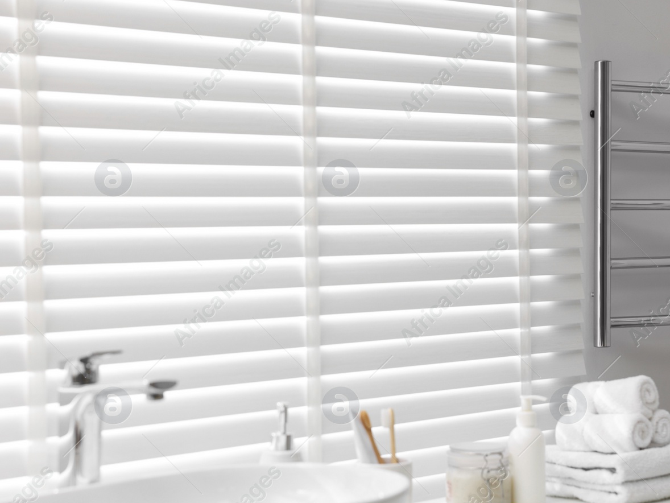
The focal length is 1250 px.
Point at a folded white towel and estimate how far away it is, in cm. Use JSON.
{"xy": [638, 489], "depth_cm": 184.7}
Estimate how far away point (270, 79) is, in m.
1.843
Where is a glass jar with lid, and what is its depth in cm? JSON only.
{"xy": [478, 477], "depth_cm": 186.2}
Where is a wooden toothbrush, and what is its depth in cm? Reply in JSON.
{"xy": [391, 428], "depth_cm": 181.0}
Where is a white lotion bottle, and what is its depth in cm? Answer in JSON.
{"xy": [527, 457], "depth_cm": 187.8}
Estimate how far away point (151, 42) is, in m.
1.749
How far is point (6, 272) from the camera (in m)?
1.665
